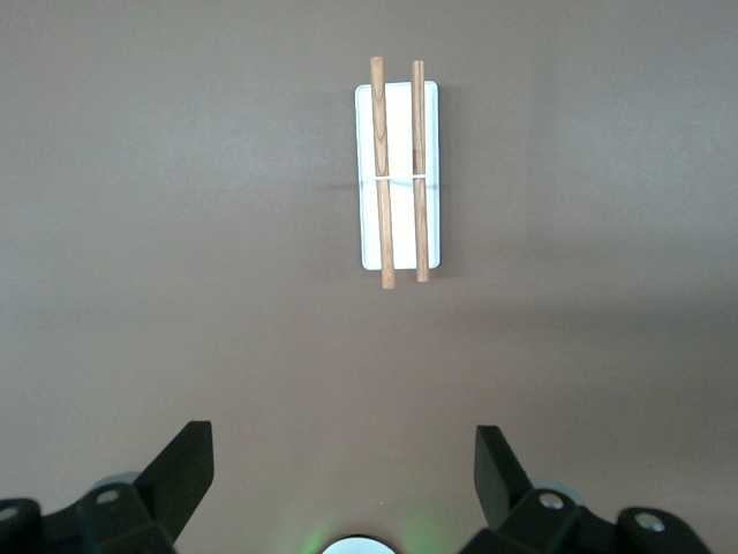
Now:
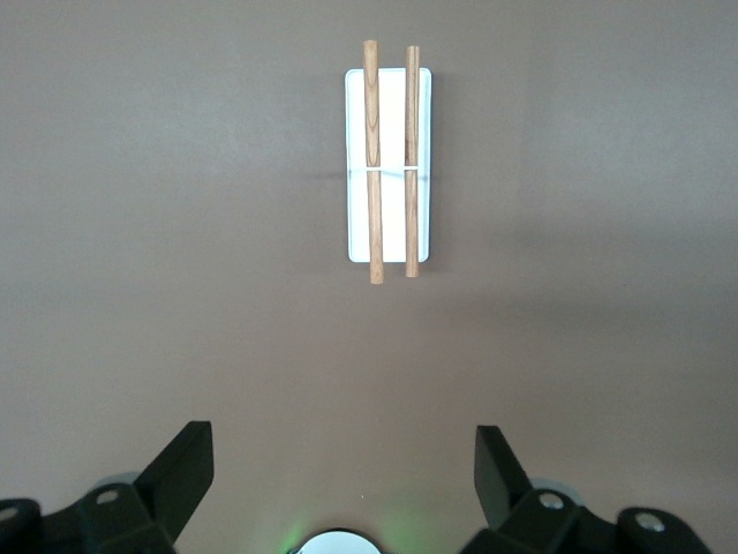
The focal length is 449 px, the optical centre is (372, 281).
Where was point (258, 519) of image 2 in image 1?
[279, 525]
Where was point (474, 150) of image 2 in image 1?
[481, 158]
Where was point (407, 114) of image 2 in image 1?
[414, 125]
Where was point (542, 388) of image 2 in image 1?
[557, 392]
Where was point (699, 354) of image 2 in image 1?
[718, 356]
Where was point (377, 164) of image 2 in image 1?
[386, 173]
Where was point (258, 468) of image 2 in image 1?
[278, 473]
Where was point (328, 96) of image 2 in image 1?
[339, 111]
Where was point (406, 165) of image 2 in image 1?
[414, 174]
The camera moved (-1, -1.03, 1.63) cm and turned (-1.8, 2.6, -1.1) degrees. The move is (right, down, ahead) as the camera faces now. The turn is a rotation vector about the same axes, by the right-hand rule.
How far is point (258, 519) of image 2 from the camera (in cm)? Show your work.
Same point in image 1: (279, 525)
Lens distortion: small
With the camera's turn undone = (279, 525) rotated by (1.8, -2.6, 1.1) degrees = (255, 507)
Disparity in y = 507 - 519 = -12 px
Pixels from centre = 507 - 281 = 226 px
Depth = (focal length * move down - pixels from centre * move ahead) / disparity = (449 * (-1.03) - 226 * 1.63) / (-12) = (-462.47 - 368.38) / (-12) = -830.85 / (-12) = 69.2 cm
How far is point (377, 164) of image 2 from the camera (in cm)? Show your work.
Same point in image 1: (386, 173)
Lens distortion: small
With the camera's turn undone = (386, 173) rotated by (1.8, -2.6, 1.1) degrees = (368, 158)
Disparity in x = 368 - 377 = -9 px, too small to triangulate
Estimated depth ~ 45.2 cm
